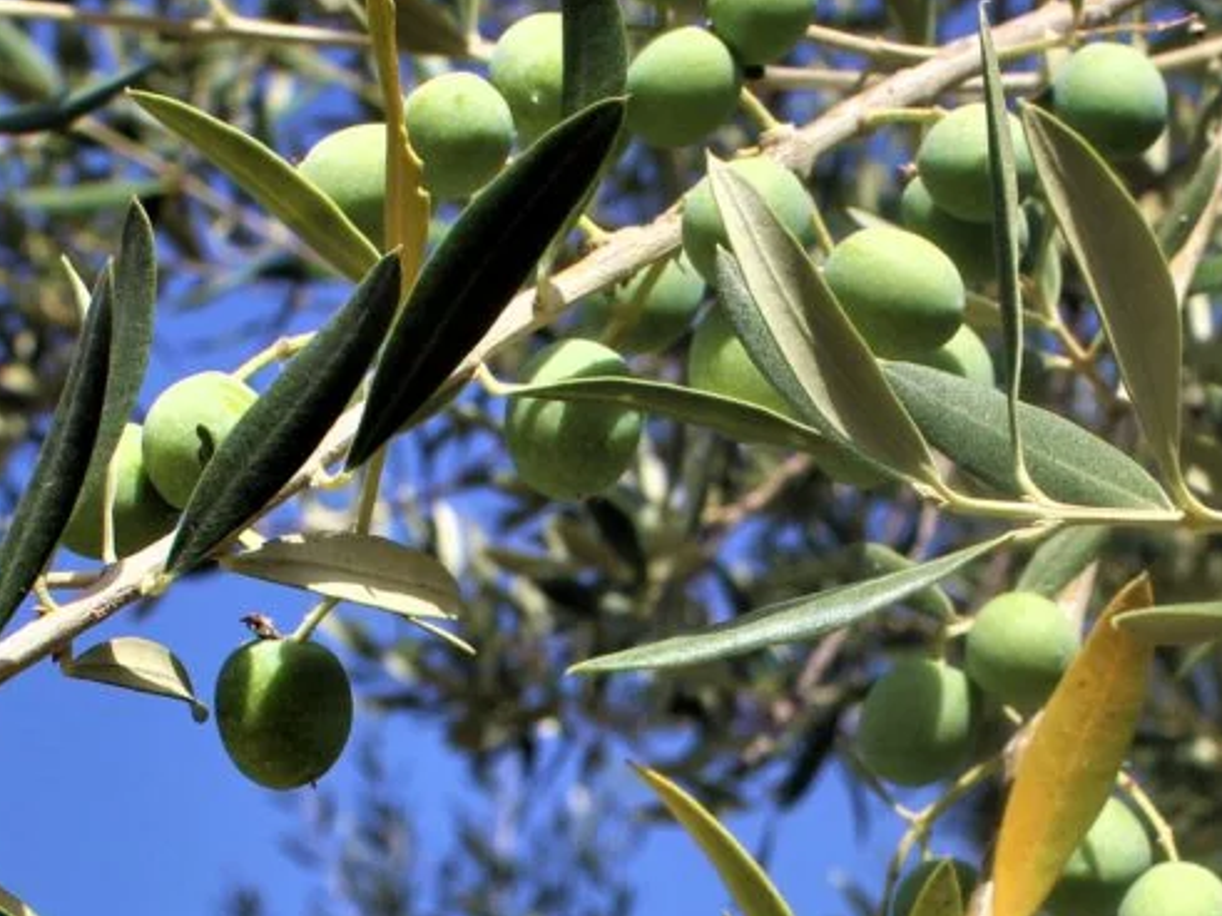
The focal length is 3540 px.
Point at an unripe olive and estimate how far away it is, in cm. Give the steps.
Pixel: (571, 426)
Opposite edges: (563, 499), (578, 334)
Apparent span = sqrt((578 - 563)^2 + (499 - 334)^2) = 166 px
Physical span ≈ 2.0 cm
Depth = focal length * physical span / apparent span = 3540 * 2.0 / 166 = 42.7 cm
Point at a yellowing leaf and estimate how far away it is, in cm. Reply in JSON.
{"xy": [1068, 765], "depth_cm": 42.9}
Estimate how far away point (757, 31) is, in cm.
44.5
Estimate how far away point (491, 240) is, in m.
0.36
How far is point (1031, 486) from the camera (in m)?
0.41
